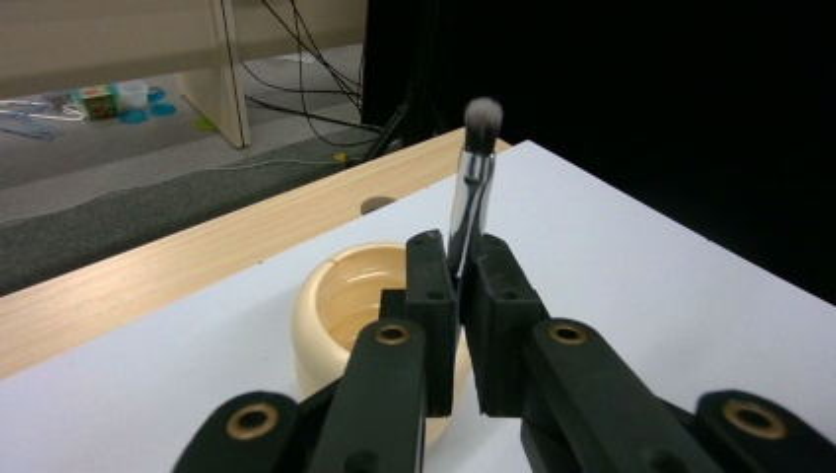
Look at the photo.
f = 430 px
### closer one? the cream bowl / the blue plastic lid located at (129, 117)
cream bowl

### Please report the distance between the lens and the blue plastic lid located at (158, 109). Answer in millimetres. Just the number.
1771

